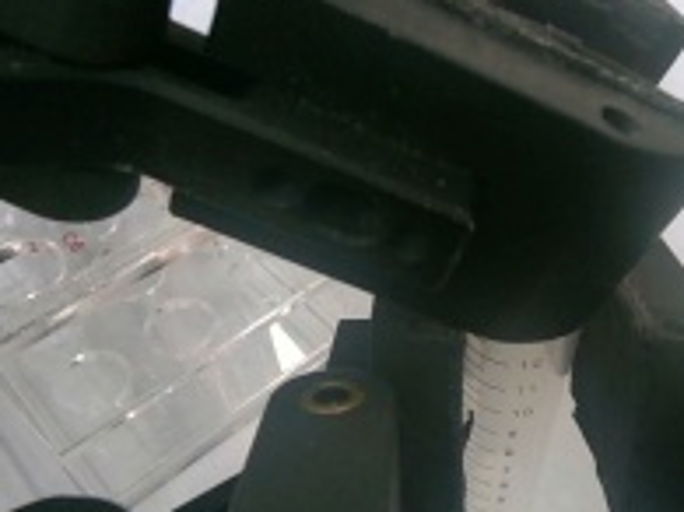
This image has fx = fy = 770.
The camera is separated from the spot at (152, 355) by 21 centimetres.
Between the spot at (8, 471) and the spot at (184, 247), the object deeper in the scene is the spot at (8, 471).
The camera sees the spot at (19, 324) at a depth of 15 centimetres.
From where the picture was taken, the spot at (75, 236) is about 17 centimetres away.
The spot at (675, 401) appears at a camera distance of 7 centimetres.
